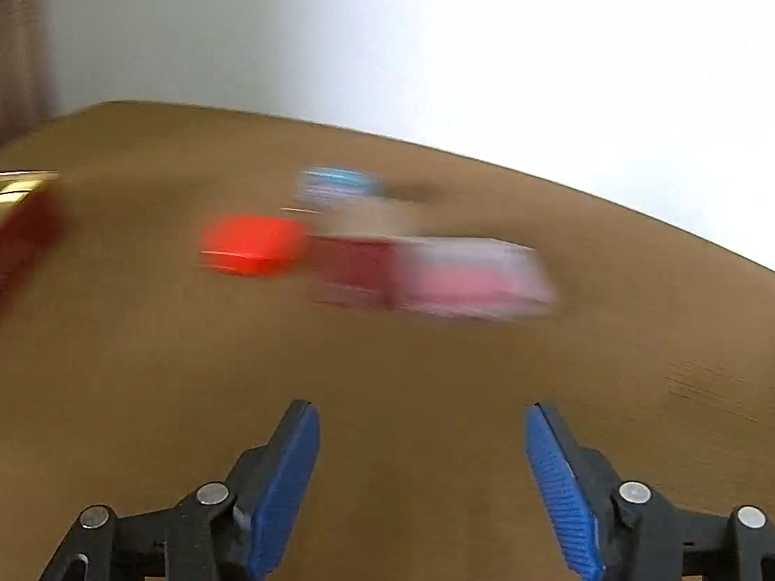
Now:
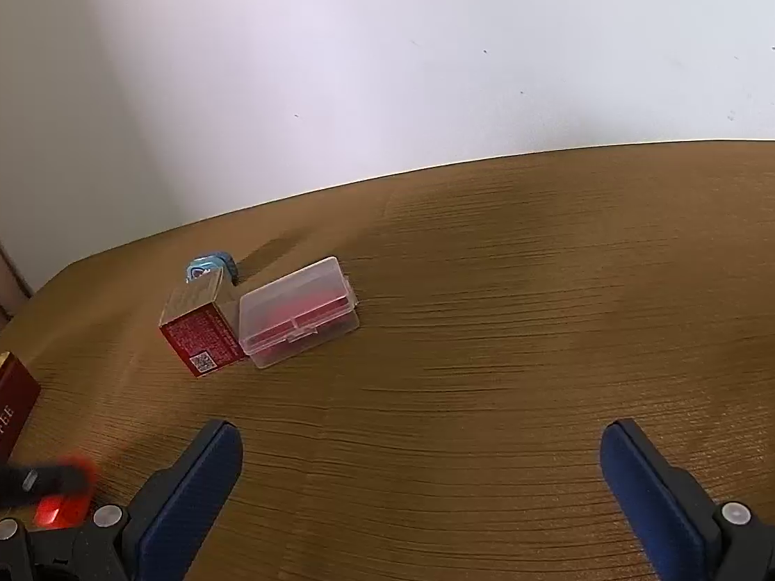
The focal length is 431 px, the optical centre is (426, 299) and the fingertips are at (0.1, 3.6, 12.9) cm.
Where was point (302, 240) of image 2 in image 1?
[438, 197]
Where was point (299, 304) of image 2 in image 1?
[478, 279]
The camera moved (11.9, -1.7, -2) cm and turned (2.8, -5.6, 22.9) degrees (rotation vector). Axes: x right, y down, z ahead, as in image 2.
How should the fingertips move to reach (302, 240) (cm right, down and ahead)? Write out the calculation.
Match in image 1: (438, 197)
Lens distortion: small
Corrected for the turn = (438, 197) rotated by (-2.8, 5.6, -22.9) degrees = (443, 213)
Parallax in x = 443 - 302 = 141 px
Pixels from centre = 443 - 426 = 17 px
Depth = (focal length × move right - pixels from centre × move ahead) / parallax = (431 × 11.9 - 17 × (-2)) / 141 = (5128.9 - (-34)) / 141 = 5162.9 / 141 = 36.6 cm
Right of the camera ≈ -10.9 cm
Down from the camera ≈ -5.2 cm
From the fingertips = (right, down, depth) - fingertips = (-10.9, -5.2, 36.6) - (0.1, 3.6, 12.9) = (-11.0, -8.8, 23.7) cm
Would closing now pinch that exact spot? no
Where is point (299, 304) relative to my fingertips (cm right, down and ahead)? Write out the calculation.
Match in image 1: (478, 279)
Lens distortion: small
Corrected for the turn = (478, 279) rotated by (-2.8, 5.6, -22.9) degrees = (512, 272)
Parallax in x = 512 - 299 = 213 px
Pixels from centre = 512 - 426 = 86 px
Depth = (focal length × move right - pixels from centre × move ahead) / parallax = (431 × 11.9 - 86 × (-2)) / 213 = (5128.9 - (-172)) / 213 = 5300.9 / 213 = 24.9 cm
Right of the camera ≈ -7.6 cm
Down from the camera ≈ 0.3 cm
From the fingertips = (right, down, depth) - fingertips = (-7.6, 0.3, 24.9) - (0.1, 3.6, 12.9) = (-7.7, -3.3, 12.0) cm
Would closing now pinch that exact spot? no
